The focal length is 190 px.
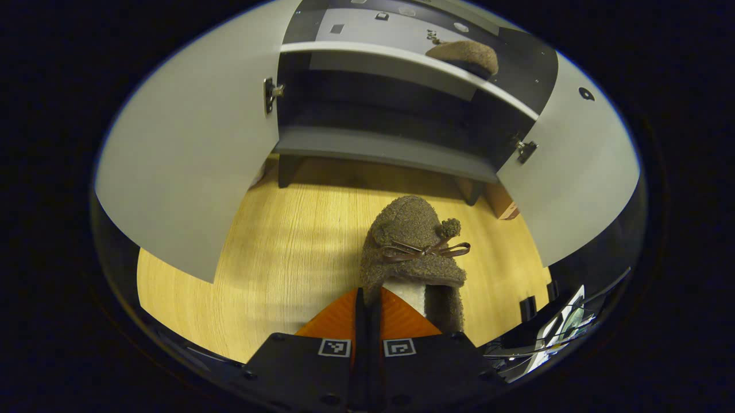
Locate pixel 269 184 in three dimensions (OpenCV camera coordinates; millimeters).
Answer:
(-210, -62, 353)

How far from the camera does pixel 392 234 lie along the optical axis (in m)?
0.145

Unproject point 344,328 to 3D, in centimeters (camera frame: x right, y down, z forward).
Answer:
(-1.2, 7.3, 7.9)

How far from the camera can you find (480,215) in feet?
1.410

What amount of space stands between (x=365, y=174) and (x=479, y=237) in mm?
329

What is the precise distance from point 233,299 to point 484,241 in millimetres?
543

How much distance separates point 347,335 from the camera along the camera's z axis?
0.238ft

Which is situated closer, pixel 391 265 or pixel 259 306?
pixel 391 265

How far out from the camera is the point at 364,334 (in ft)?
0.244

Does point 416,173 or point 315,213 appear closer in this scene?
point 315,213

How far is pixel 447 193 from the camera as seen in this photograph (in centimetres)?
44.8

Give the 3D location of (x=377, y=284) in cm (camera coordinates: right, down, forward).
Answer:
(0.8, 6.1, 12.3)

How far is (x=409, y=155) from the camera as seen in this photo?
306mm

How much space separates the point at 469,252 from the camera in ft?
1.149

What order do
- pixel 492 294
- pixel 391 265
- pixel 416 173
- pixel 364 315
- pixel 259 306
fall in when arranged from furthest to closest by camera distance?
pixel 416 173 → pixel 492 294 → pixel 259 306 → pixel 391 265 → pixel 364 315

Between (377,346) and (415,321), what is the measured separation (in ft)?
0.106

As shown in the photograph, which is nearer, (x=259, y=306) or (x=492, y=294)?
(x=259, y=306)

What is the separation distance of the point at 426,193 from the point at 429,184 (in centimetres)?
4.1

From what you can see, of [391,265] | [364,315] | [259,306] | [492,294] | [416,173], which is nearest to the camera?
[364,315]

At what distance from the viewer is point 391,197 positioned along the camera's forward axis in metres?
0.399

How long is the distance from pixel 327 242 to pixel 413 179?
279 mm

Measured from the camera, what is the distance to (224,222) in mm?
138

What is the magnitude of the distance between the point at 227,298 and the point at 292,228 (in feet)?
0.634
